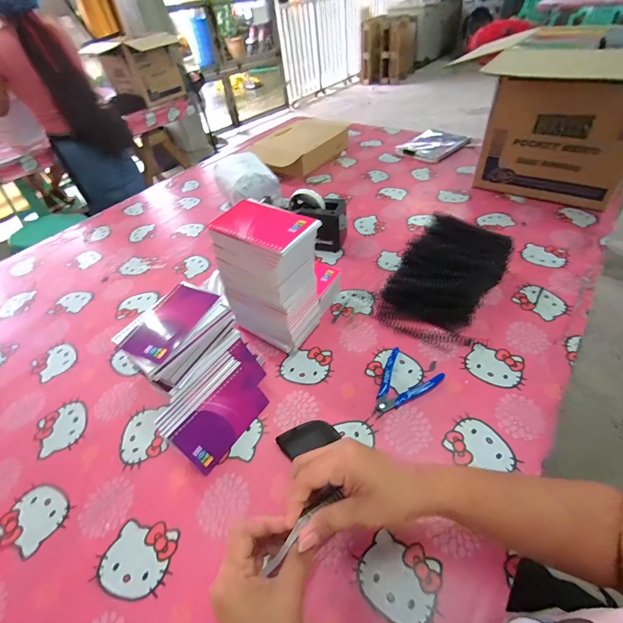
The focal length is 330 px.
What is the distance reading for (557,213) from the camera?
0.766 meters

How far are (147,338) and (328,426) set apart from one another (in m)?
0.271

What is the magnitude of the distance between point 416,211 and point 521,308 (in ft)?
1.205

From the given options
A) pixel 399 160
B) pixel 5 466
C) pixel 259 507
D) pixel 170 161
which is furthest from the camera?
pixel 170 161

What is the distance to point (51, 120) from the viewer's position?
1.396 meters

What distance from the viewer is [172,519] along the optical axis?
1.338 ft

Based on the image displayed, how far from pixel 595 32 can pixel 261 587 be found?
3.594 feet

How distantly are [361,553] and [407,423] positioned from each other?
0.166 meters

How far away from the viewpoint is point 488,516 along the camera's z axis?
0.889ft

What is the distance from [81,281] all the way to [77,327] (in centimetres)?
17.8

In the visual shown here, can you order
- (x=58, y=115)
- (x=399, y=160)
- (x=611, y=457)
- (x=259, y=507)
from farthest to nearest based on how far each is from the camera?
1. (x=58, y=115)
2. (x=611, y=457)
3. (x=399, y=160)
4. (x=259, y=507)

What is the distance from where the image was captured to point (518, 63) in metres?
0.889

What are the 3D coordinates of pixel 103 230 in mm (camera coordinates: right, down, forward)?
(-576, -225, 918)

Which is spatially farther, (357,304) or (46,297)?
(46,297)

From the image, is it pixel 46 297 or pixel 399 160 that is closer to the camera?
pixel 46 297

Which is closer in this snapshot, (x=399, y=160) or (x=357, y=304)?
(x=357, y=304)

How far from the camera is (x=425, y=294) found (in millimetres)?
572

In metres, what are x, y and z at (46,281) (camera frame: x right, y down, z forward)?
(-0.639, -0.073, 0.799)

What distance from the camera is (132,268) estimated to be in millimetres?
790

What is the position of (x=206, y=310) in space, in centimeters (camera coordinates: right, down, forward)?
(-15.1, -0.1, 47.5)

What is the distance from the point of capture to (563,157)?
0.725m

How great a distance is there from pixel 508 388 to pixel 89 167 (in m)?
1.865

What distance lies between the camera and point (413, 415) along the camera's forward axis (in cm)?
46.8
